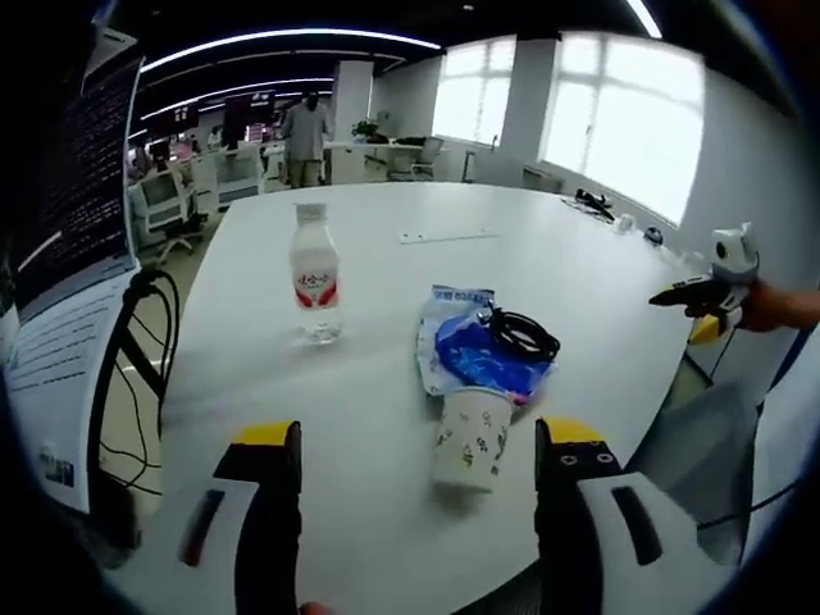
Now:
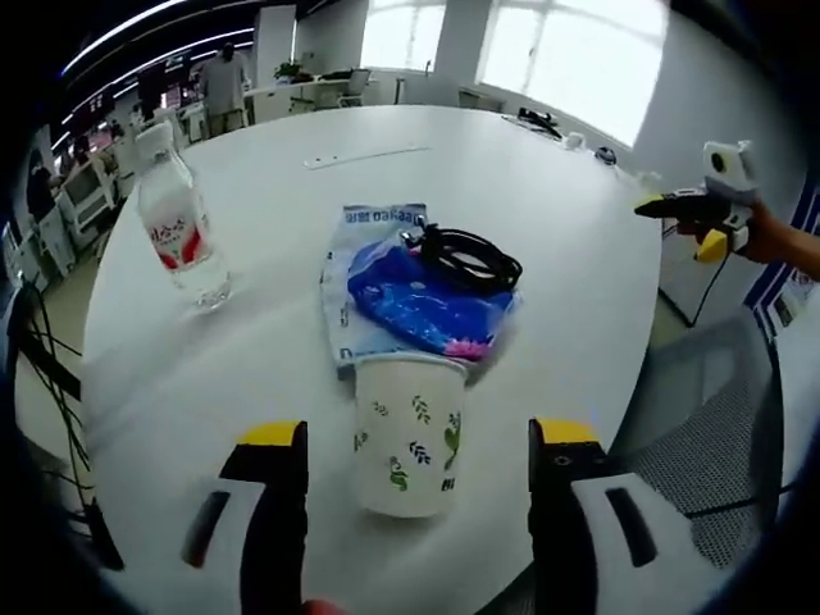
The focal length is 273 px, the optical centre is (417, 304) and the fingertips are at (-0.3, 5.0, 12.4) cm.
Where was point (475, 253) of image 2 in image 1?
[528, 332]
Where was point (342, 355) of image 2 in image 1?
[432, 390]
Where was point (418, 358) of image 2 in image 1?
[486, 390]
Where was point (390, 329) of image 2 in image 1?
[464, 379]
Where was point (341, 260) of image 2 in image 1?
[430, 326]
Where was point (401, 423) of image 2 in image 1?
[474, 425]
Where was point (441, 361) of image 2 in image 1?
[501, 394]
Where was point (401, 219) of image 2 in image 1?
[475, 301]
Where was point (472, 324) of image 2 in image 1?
[519, 382]
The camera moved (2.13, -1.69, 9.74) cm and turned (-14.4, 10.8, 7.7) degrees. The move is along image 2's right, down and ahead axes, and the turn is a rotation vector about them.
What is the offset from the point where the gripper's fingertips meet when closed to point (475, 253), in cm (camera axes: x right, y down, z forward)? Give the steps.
Match in image 1: (528, 332)
Lens distortion: small
Without the rotation = (528, 332) rotated by (14.4, -10.8, -7.7) degrees = (471, 252)
Shift in x = 471 − 475 = -4 px, too small to triangulate
Depth by eye ≈ 30.5 cm
Right of the camera ≈ 6.7 cm
Down from the camera ≈ -6.0 cm
Offset = (right, down, depth) − fingertips = (6.7, -6.0, 30.5) − (-0.3, 5.0, 12.4) = (7.0, -11.0, 18.1) cm
Between the fingers? no
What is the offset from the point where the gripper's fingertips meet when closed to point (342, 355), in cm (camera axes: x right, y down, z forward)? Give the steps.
Match in image 1: (432, 390)
Lens distortion: too large to triangulate
Depth by eye ≈ 18.1 cm
Right of the camera ≈ -5.2 cm
Down from the camera ≈ 3.5 cm
Offset = (right, down, depth) − fingertips = (-5.2, 3.5, 18.1) − (-0.3, 5.0, 12.4) = (-4.9, -1.5, 5.7) cm
Between the fingers? no
